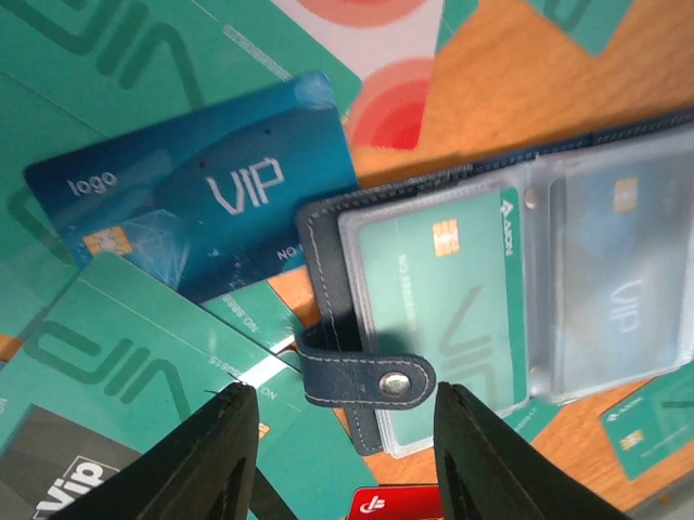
Comparing closeness to the camera, which of these claims is a mistake: the blue VIP card at (193, 195) is nearer or the red VIP card at (398, 503) is nearer?
Answer: The red VIP card is nearer
If the camera image is displayed rotated a half-turn, which side, left or right, would the red VIP card at (398, 503) be on relative to the blue VIP card at (193, 195)?
Answer: Left
If the blue VIP card at (193, 195) and the red VIP card at (398, 503) exchange spots in this image, where does the red VIP card at (398, 503) sit relative to the blue VIP card at (193, 195), right or left?
Answer: Left
